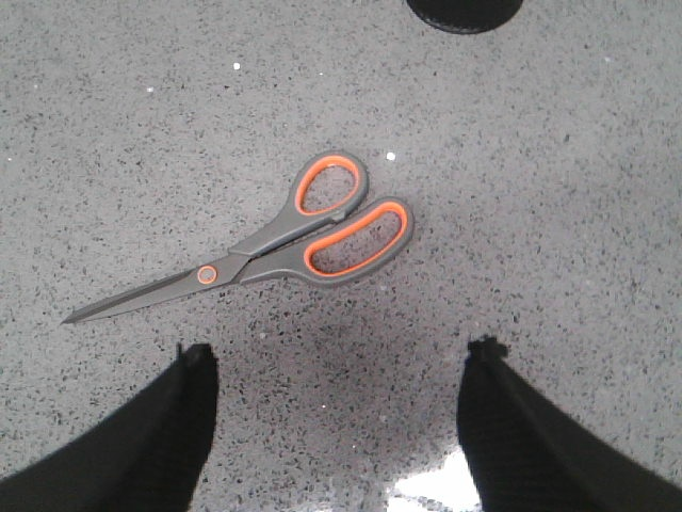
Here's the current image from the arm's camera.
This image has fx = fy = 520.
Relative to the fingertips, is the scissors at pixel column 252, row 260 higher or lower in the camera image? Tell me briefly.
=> In the camera image, the scissors at pixel column 252, row 260 appears higher than the fingertips.
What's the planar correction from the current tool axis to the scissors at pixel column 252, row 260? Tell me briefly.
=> Shift 0.048 m left and 0.046 m down.
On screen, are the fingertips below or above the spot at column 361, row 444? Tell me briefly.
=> The fingertips appear above the spot at column 361, row 444 in the image.
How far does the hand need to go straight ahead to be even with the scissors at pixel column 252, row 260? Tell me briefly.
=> The scissors at pixel column 252, row 260: 0.176 m.
